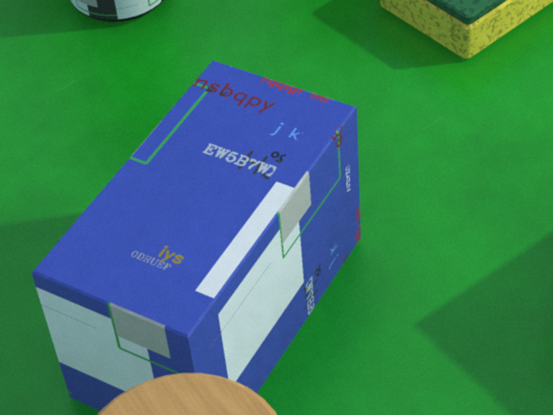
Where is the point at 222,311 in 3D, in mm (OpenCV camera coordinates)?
(-19, 37, 476)

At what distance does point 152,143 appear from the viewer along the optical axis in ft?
1.713

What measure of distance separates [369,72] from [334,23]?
0.041m

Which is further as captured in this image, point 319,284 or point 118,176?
point 319,284

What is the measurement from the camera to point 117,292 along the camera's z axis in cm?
47.2

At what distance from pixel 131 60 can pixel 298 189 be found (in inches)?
7.97

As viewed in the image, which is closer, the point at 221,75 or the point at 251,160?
the point at 251,160

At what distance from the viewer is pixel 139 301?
1.539 feet

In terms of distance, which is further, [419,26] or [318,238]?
[419,26]

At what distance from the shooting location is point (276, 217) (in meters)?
0.492

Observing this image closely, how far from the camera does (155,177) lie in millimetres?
509

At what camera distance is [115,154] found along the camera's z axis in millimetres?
632

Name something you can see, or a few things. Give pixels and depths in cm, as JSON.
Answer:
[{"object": "box", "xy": [206, 239], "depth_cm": 48.6}]

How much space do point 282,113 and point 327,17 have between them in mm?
173

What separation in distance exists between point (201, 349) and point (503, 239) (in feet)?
0.552

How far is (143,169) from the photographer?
51.3 cm

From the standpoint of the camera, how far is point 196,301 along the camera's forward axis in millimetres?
467

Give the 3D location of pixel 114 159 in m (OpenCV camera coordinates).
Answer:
(-0.075, -0.022, 0.629)
